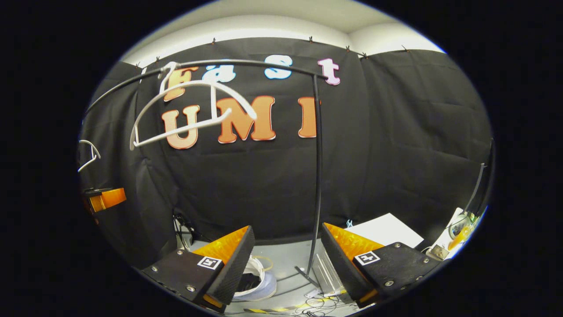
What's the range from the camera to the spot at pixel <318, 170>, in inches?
18.2 inches.
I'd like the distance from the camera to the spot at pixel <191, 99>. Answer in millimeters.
744 millimeters.
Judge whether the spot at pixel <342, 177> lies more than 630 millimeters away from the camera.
Yes.
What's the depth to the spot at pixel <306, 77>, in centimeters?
86.5 centimeters.
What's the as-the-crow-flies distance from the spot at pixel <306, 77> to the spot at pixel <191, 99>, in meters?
0.854 meters.
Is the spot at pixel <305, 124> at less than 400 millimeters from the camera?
No.
